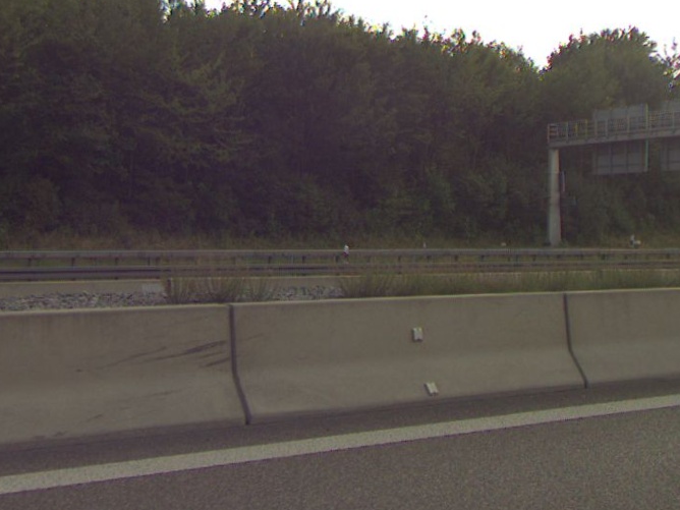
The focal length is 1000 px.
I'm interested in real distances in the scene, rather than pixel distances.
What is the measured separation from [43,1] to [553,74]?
132 feet

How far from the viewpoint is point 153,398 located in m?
6.61

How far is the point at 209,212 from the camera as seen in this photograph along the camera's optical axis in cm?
5555

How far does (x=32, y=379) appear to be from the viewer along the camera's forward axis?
242 inches

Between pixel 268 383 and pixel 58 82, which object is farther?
pixel 58 82

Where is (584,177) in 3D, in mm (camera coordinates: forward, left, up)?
(73316, -16852, 5272)

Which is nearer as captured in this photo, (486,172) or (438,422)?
(438,422)

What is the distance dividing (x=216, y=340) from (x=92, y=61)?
4603 centimetres

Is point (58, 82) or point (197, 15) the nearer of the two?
point (58, 82)

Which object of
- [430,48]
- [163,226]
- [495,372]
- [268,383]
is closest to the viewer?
[268,383]

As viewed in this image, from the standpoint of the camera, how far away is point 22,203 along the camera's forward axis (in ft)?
161

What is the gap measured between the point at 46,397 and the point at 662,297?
641 centimetres

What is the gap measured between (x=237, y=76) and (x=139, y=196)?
820cm

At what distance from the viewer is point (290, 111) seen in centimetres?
6216

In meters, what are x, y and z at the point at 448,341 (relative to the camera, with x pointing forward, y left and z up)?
(8.44, -0.85, -0.67)

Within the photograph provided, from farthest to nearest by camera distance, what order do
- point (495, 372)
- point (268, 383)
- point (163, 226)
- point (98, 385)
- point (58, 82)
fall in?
point (163, 226) → point (58, 82) → point (495, 372) → point (268, 383) → point (98, 385)

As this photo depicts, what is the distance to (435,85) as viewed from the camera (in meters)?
67.8

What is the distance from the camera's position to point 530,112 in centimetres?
7647

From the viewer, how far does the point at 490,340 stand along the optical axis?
8721 mm

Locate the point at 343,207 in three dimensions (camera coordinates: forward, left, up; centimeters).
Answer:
(6122, -12, 279)

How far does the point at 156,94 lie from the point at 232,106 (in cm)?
554

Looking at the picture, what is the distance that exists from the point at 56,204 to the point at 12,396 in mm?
46648

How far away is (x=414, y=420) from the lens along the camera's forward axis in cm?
729
